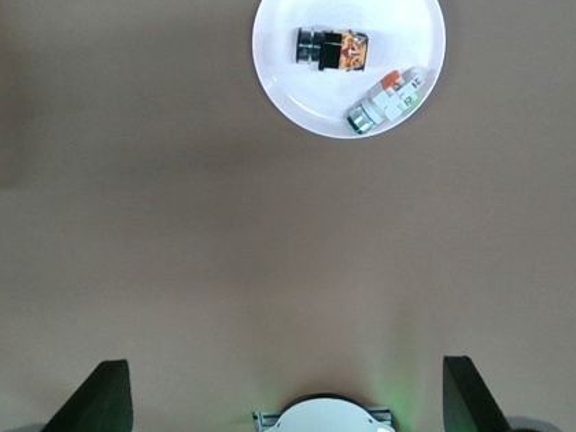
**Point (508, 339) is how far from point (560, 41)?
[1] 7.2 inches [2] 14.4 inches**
[2] 14.4 inches

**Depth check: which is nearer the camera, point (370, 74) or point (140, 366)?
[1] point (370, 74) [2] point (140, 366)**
[1] point (370, 74)

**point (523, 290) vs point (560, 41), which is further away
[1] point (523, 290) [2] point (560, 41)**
[1] point (523, 290)

